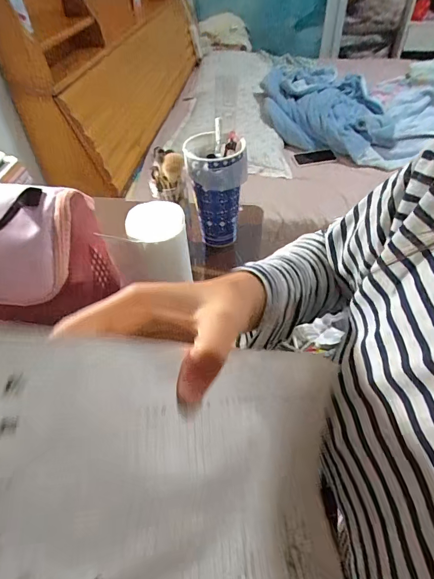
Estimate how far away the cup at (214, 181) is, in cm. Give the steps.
Edges: (209, 131), (229, 245)
True size across the view ≈ 18.2 cm
Apparent size = √((229 − 209)² + (245 − 131)²) = 116 px
Focal length ≈ 370 px
Distance from the camera = focal length × true size ÷ apparent size = 370 × 18.2 ÷ 116 = 58.1 cm
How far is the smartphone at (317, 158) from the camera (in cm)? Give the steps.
Edges: (295, 160), (334, 154)
True size across the view ≈ 15.4 cm
Apparent size = √((334 − 295)² + (160 − 154)²) = 39 px
Distance from the camera = focal length × true size ÷ apparent size = 370 × 15.4 ÷ 39 = 146.1 cm
